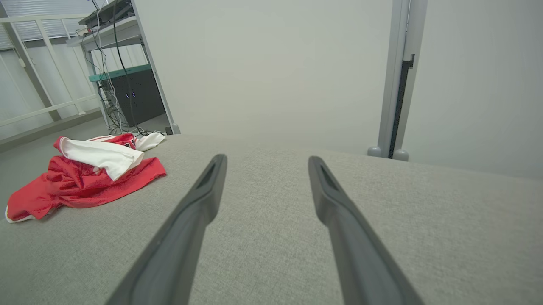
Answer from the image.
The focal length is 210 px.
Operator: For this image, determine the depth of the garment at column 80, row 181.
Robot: I'd say 34.0 centimeters.
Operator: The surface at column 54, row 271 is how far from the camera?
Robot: I'd say 23.1 centimeters.
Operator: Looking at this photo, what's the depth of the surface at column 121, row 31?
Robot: Its depth is about 113.1 centimeters.
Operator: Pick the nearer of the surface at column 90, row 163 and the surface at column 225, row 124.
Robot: The surface at column 90, row 163 is closer.
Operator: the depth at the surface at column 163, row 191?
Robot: 33.8 centimeters from the camera.
